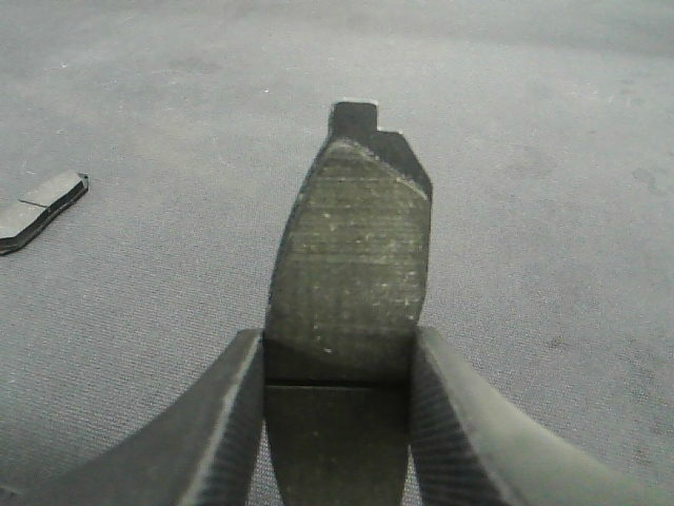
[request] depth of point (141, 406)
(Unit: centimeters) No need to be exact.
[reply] roughly 33 centimeters
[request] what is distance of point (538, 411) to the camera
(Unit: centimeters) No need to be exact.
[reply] roughly 33 centimeters
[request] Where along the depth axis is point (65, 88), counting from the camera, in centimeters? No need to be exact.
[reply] roughly 64 centimeters
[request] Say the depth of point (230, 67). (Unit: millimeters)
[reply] roughly 686 millimeters
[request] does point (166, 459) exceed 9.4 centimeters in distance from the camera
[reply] no
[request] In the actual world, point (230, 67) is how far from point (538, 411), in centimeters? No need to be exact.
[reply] roughly 55 centimeters
